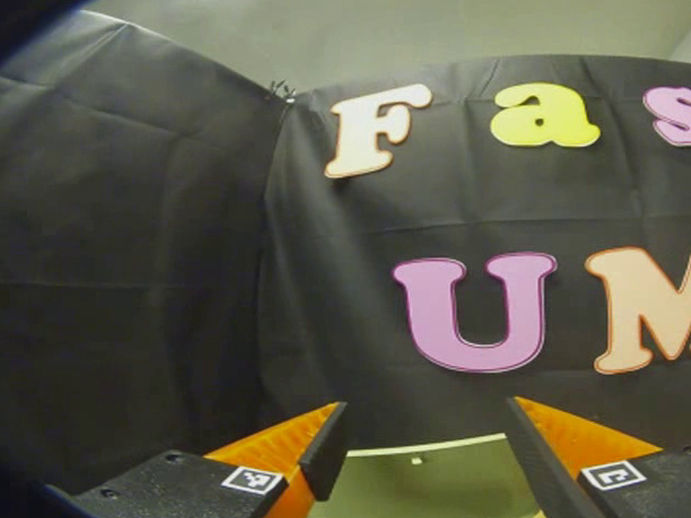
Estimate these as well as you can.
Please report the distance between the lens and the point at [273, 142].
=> It's about 96.0 centimeters away.
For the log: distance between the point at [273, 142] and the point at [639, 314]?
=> About 102.8 centimeters apart.
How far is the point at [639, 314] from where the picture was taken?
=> The point at [639, 314] sits about 43.6 centimeters away.
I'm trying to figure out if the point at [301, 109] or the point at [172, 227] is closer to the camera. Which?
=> I'd say the point at [172, 227].
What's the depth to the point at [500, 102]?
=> Roughly 76.8 centimeters from the viewpoint.
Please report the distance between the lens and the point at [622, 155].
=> 53.3 centimeters, roughly.
